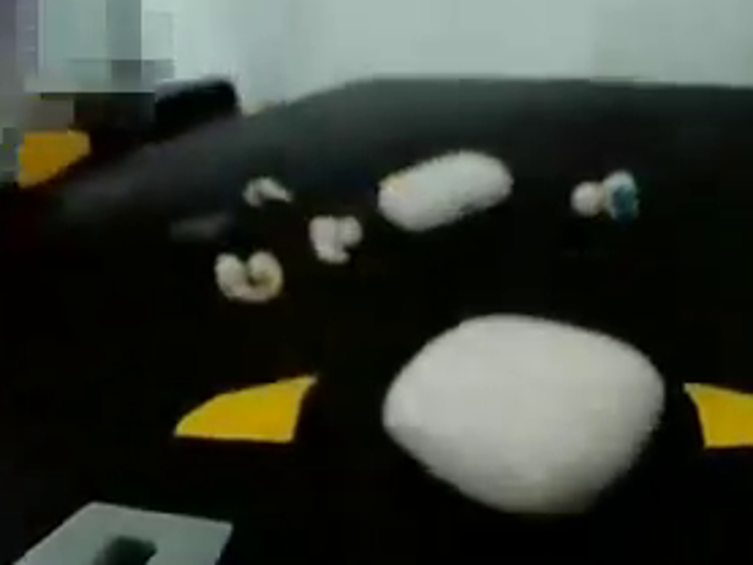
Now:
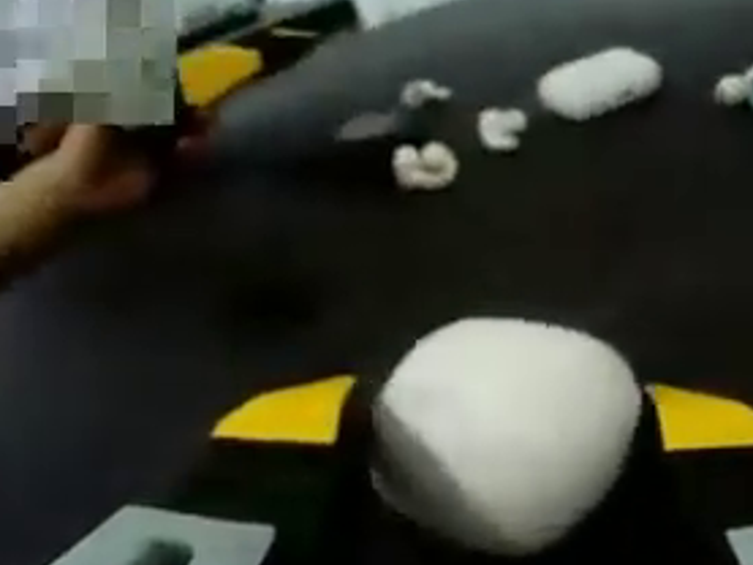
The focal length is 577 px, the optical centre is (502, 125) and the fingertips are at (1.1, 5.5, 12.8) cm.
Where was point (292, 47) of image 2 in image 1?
[120, 139]
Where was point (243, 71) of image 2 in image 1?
[75, 158]
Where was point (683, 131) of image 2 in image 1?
[534, 243]
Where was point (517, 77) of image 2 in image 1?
[358, 181]
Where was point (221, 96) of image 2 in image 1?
[52, 182]
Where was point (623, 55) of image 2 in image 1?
[471, 160]
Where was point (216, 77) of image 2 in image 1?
[49, 161]
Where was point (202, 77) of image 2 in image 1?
[37, 159]
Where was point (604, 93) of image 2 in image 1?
[446, 203]
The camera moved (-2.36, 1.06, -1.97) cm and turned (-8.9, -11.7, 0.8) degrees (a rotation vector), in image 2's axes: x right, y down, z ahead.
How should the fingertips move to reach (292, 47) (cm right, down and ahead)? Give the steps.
Match in image 1: (120, 139)
Lens distortion: too large to triangulate
Depth ≈ 31.7 cm
Right of the camera ≈ -12.2 cm
Down from the camera ≈ -4.5 cm
From the fingertips = (right, down, depth) - fingertips = (-12.2, -4.5, 31.7) - (1.1, 5.5, 12.8) = (-13.3, -10.0, 18.9) cm
Between the fingers? no
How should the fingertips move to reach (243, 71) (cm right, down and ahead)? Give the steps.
Match in image 1: (75, 158)
Lens distortion: too large to triangulate
Depth ≈ 27.8 cm
Right of the camera ≈ -13.5 cm
Down from the camera ≈ -2.8 cm
From the fingertips = (right, down, depth) - fingertips = (-13.5, -2.8, 27.8) - (1.1, 5.5, 12.8) = (-14.6, -8.3, 15.0) cm
Between the fingers? no
